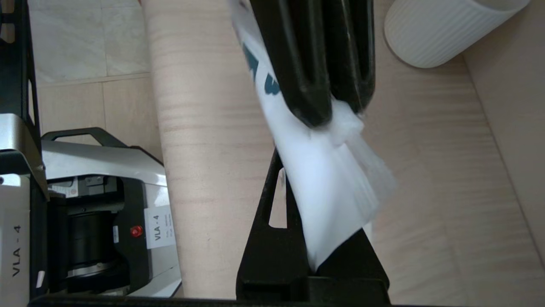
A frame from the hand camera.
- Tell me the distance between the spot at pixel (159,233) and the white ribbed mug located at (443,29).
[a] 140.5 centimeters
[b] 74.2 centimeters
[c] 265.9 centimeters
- b
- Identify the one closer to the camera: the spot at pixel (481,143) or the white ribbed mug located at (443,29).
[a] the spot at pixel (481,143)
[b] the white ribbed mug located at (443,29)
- b
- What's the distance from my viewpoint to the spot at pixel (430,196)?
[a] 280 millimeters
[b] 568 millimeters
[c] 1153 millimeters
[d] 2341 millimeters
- a
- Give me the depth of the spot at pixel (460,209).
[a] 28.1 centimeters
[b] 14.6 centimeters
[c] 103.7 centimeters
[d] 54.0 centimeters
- a
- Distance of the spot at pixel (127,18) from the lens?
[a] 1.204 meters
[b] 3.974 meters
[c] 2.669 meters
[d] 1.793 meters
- a
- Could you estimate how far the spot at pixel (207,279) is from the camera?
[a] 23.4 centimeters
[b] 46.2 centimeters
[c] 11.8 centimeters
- a
